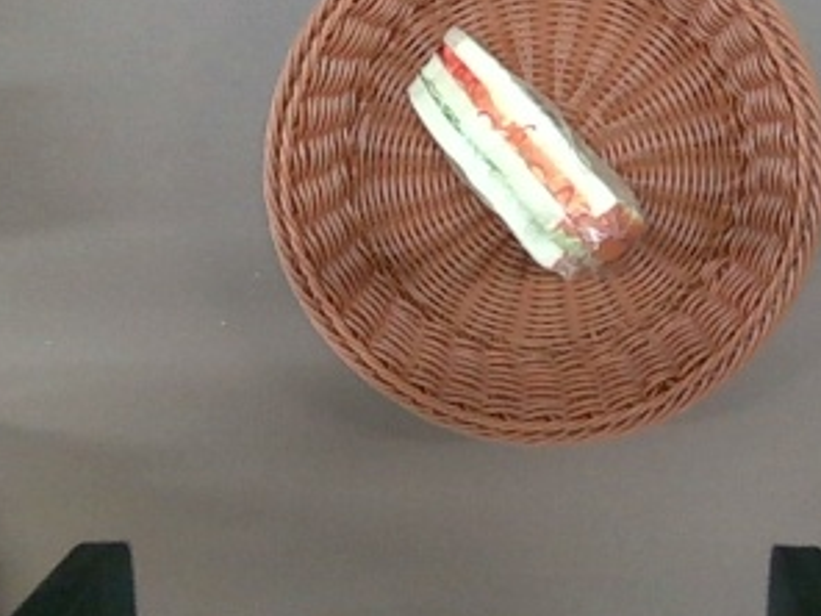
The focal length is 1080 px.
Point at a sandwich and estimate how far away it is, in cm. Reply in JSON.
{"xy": [525, 156], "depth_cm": 51.1}
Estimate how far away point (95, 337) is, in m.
0.631
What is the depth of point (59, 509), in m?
0.649
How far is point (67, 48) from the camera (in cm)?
60.1
